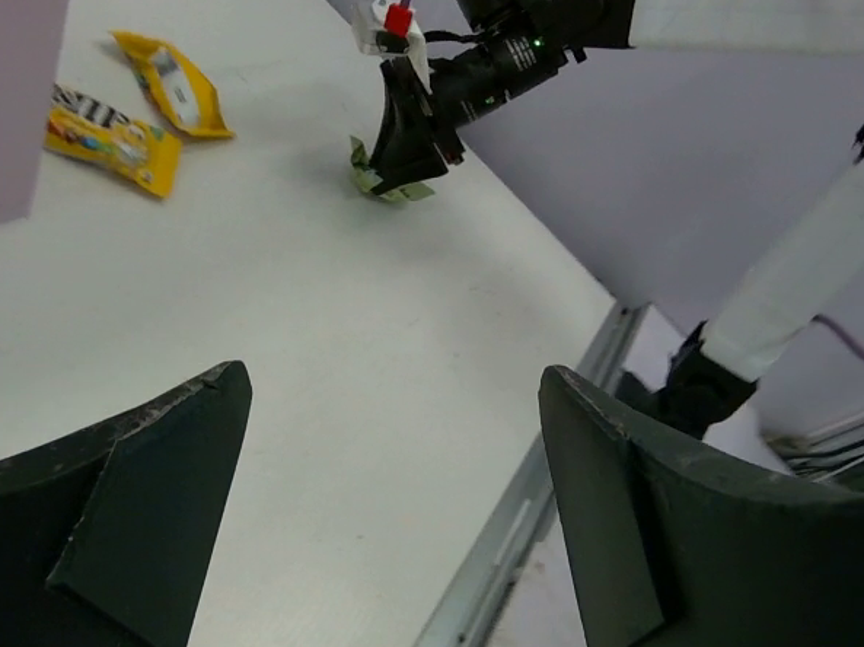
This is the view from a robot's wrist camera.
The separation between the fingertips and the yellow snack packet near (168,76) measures 44.9 centimeters.
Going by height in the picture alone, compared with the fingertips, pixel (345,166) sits higher.
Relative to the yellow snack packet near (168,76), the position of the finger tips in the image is lower.
